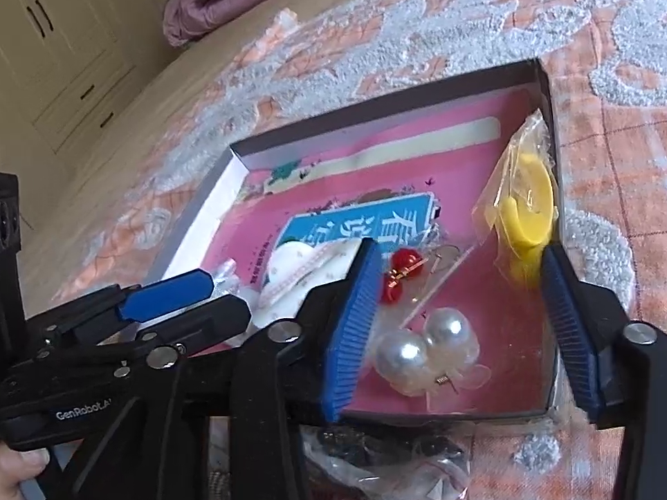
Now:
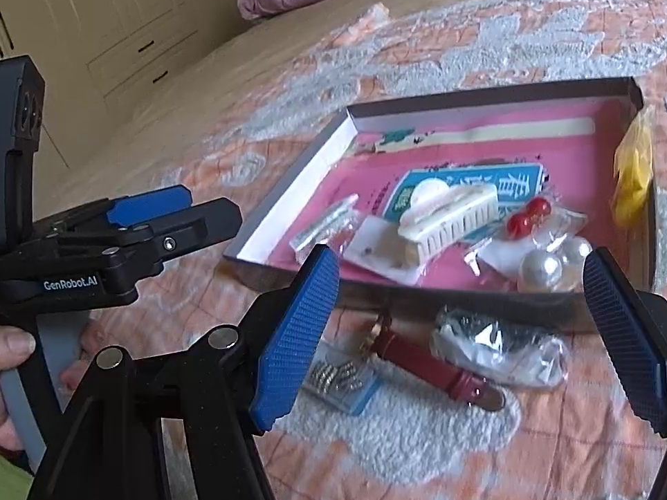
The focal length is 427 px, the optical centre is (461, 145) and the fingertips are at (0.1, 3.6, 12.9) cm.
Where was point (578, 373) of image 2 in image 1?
[480, 487]
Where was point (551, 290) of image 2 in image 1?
[411, 386]
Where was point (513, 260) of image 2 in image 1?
[375, 341]
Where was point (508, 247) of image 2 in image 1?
[382, 316]
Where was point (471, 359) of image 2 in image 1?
[340, 480]
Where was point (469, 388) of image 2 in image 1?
out of view
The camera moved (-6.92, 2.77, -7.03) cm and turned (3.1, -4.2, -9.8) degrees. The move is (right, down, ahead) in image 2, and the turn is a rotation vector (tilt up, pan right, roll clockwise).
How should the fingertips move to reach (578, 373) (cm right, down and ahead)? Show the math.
Match in image 1: (480, 487)
Lens distortion: too large to triangulate
Estimated depth ~ 19.5 cm
Right of the camera ~ 6.1 cm
Down from the camera ~ 12.0 cm
Offset = (right, down, depth) - fingertips = (6.1, 12.0, 19.5) - (0.1, 3.6, 12.9) = (6.0, 8.4, 6.6) cm
Is that point where the fingertips would close? no
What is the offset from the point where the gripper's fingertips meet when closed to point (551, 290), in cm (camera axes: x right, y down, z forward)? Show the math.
Match in image 1: (411, 386)
Lens distortion: too large to triangulate
Estimated depth ~ 20.8 cm
Right of the camera ~ 4.7 cm
Down from the camera ~ 7.5 cm
Offset = (right, down, depth) - fingertips = (4.7, 7.5, 20.8) - (0.1, 3.6, 12.9) = (4.6, 3.9, 7.9) cm
Is that point where the fingertips would close? no
